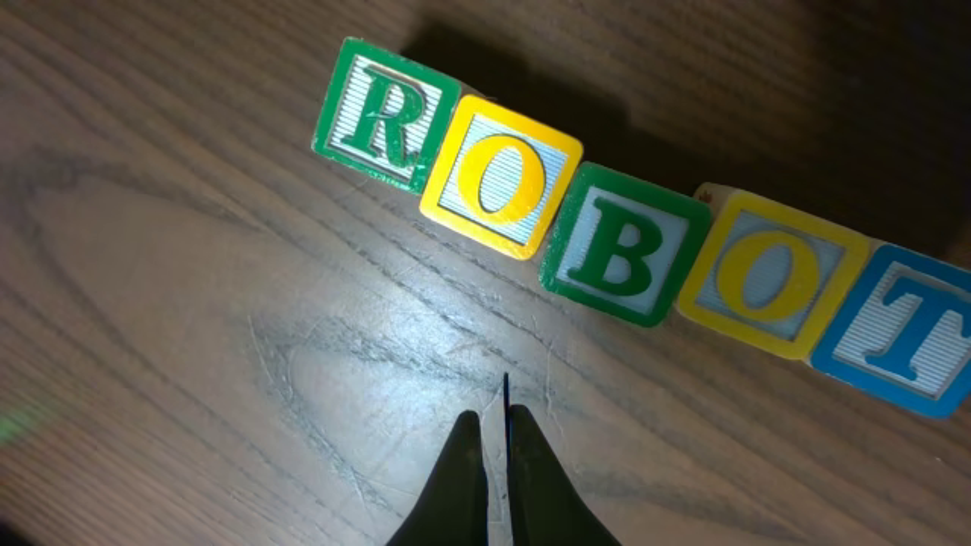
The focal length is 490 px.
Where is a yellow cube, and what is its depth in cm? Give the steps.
Location: (507, 161)
Endpoints: (473, 236), (525, 117)
Apparent size = sqrt((525 - 473)^2 + (236 - 117)^2) = 130 px
Real size ≈ 2.9 cm
Depth = focal length * real size / apparent size = 490 * 2.9 / 130 = 10.9 cm
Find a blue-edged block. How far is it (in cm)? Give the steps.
Location: (895, 343)
Endpoints: (881, 396), (936, 262)
Apparent size = sqrt((936 - 881)^2 + (396 - 262)^2) = 145 px
Real size ≈ 2.9 cm
Depth = focal length * real size / apparent size = 490 * 2.9 / 145 = 9.8 cm
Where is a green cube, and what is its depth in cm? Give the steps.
Location: (631, 226)
Endpoints: (558, 222), (689, 269)
Apparent size = sqrt((689 - 558)^2 + (269 - 222)^2) = 139 px
Real size ≈ 3.0 cm
Depth = focal length * real size / apparent size = 490 * 3.0 / 139 = 10.6 cm
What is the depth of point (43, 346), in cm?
19.0
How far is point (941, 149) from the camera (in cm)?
11.7
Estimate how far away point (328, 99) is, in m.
0.114
